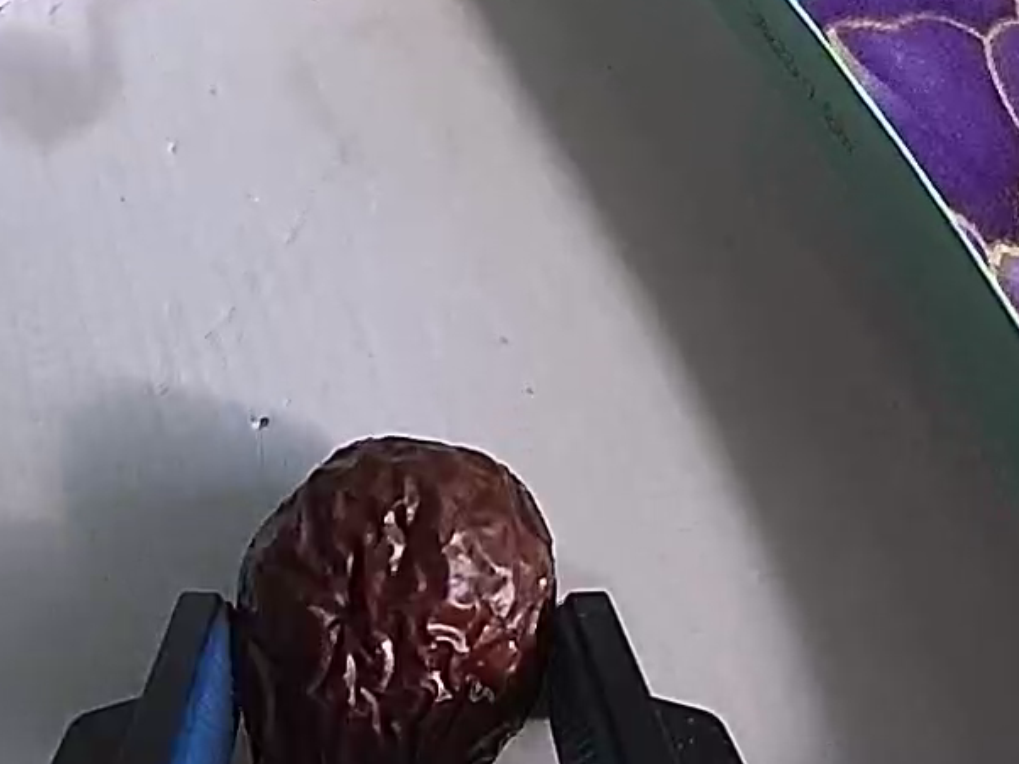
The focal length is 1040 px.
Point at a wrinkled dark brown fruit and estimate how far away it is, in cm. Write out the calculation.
Location: (391, 595)
Opposite edges: (237, 651), (534, 699)
Apparent span = √((534 - 237)² + (699 - 651)²) = 301 px
Actual span ≈ 3.3 cm
Distance = focal length × actual span / apparent span = 1040 × 3.3 / 301 = 11.4 cm
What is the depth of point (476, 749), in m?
0.11
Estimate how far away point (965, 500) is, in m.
0.12
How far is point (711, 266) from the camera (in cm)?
14.5
